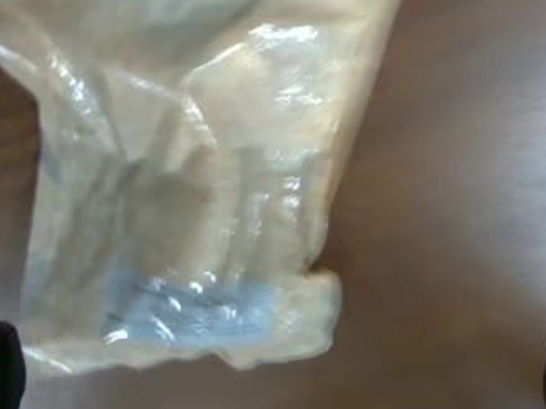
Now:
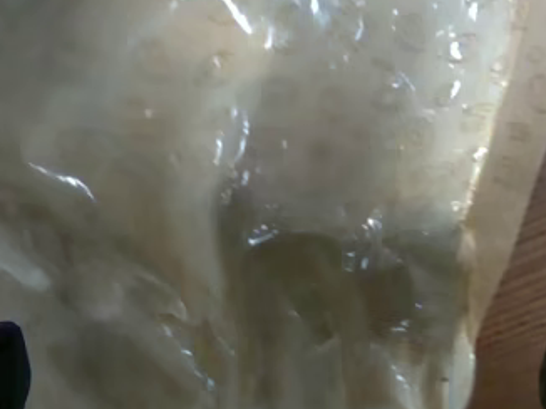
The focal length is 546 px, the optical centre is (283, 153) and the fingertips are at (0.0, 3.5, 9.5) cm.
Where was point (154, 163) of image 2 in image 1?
[207, 102]
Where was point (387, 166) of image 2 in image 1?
[294, 127]
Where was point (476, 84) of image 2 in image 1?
[333, 93]
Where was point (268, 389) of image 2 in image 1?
[239, 211]
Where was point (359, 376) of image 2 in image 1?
[275, 212]
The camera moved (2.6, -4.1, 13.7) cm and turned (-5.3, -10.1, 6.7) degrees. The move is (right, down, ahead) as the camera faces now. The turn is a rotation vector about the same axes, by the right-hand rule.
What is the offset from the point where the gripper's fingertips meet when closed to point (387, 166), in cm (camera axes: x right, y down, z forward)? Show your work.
In image 1: (294, 127)
Lens distortion: small
Without the rotation = (294, 127) rotated by (5.3, 10.1, -6.7) degrees = (386, 68)
Shift in y = 68 − 166 = -98 px
Pixels from centre = 68 − 153 = -85 px
Depth = (focal length × move down − pixels from centre × move ahead) ÷ shift = (546 × (-4.1) − (-85) × 13.7) ÷ (-98) = (-2238.6 − (-1164.5)) ÷ (-98) = -1074.1 ÷ (-98) = 11.0 cm
Right of the camera = (x − centre x) × depth ÷ focal length = (387 − 283) × 11.0 ÷ 546 = 2.1 cm
Down from the camera = (y − centre y) × depth ÷ focal length = (166 − 153) × 11.0 ÷ 546 = 0.3 cm
From the fingertips = (right, down, depth) − fingertips = (2.1, 0.3, 11.0) − (0.0, 3.5, 9.5) = (2.1, -3.2, 1.5) cm
Between the fingers? no
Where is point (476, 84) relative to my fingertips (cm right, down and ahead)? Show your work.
In image 1: (333, 93)
Lens distortion: small
Without the rotation = (333, 93) rotated by (5.3, 10.1, -6.7) degrees = (423, 27)
Shift in y = 27 − 84 = -57 px
Pixels from centre = 27 − 153 = -126 px
Depth = (focal length × move down − pixels from centre × move ahead) ÷ shift = (546 × (-4.1) − (-126) × 13.7) ÷ (-57) = (-2238.6 − (-1726.2)) ÷ (-57) = -512.4 ÷ (-57) = 9.0 cm
Right of the camera = (x − centre x) × depth ÷ focal length = (476 − 283) × 9.0 ÷ 546 = 3.2 cm
Down from the camera = (y − centre y) × depth ÷ focal length = (84 − 153) × 9.0 ÷ 546 = -1.1 cm
From the fingertips = (right, down, depth) − fingertips = (3.2, -1.1, 9.0) − (0.0, 3.5, 9.5) = (3.2, -4.6, -0.5) cm
Between the fingers? no
